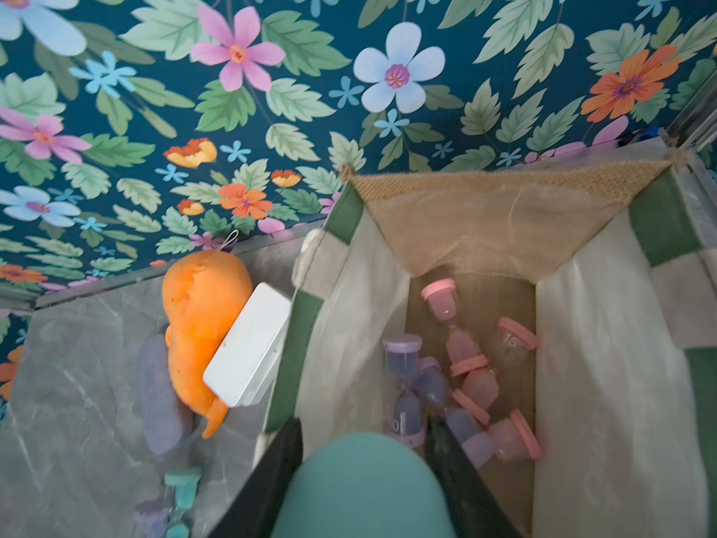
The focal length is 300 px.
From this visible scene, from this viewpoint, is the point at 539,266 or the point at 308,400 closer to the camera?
the point at 308,400

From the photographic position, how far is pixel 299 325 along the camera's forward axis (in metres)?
0.183

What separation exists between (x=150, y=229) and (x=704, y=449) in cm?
58.1

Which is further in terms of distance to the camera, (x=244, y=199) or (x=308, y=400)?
(x=244, y=199)

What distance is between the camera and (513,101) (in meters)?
0.329

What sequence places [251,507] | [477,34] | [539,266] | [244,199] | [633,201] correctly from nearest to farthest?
[251,507], [633,201], [477,34], [539,266], [244,199]

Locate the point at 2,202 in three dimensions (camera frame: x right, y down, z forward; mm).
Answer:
(-454, -79, 368)

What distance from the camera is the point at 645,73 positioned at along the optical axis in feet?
1.046

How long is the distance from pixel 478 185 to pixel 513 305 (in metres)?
0.219

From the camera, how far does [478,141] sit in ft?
1.219

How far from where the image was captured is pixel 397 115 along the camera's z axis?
0.320 m

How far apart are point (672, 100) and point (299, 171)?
44.3 centimetres

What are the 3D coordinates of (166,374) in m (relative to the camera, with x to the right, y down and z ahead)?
(-0.279, 0.142, 0.432)

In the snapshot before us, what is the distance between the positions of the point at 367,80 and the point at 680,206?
9.46 inches

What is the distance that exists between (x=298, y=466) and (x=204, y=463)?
425 mm

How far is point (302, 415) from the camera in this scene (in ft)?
0.629

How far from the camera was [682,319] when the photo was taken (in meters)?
0.146

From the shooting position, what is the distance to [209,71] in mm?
255

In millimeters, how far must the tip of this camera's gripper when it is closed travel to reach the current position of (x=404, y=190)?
144

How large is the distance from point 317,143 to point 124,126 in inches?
7.63

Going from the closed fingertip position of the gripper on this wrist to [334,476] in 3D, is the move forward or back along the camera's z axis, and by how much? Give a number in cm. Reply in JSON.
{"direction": "back", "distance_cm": 2.3}

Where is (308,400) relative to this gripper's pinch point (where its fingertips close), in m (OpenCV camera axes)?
(-0.035, 0.031, 0.103)

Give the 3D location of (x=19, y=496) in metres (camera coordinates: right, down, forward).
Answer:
(-0.551, 0.344, 0.478)

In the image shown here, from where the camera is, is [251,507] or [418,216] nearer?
[251,507]

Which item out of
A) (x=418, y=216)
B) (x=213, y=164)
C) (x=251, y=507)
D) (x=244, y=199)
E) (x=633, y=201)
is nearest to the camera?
(x=251, y=507)

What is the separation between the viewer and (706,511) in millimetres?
134

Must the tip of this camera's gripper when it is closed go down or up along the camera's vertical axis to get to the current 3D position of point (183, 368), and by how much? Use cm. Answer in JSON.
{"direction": "down", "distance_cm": 7.4}
